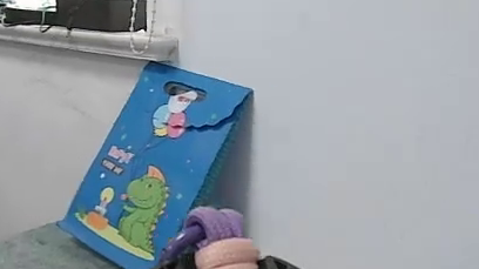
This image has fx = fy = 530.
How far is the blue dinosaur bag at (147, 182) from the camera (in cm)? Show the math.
True size: about 26.2 cm
Edge pixels: (106, 256), (206, 76)
Size in pixels = sqrt((206 - 106)^2 + (256 - 76)^2) = 206 px
Distance from the camera = focal length * true size / size in pixels = 530 * 26.2 / 206 = 67.4 cm
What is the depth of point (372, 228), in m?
0.59
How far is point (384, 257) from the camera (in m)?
0.59
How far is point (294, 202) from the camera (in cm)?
65.4
